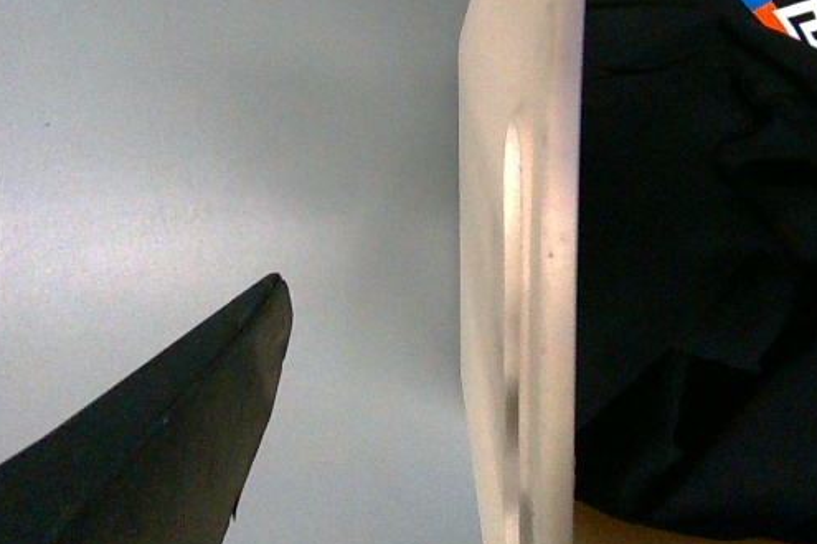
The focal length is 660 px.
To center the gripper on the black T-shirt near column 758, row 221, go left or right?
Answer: Right.
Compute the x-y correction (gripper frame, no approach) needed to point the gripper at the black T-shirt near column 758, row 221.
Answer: Right by 4.2 inches, down by 3.6 inches.
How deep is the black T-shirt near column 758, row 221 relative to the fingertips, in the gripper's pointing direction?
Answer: 6.3 inches.
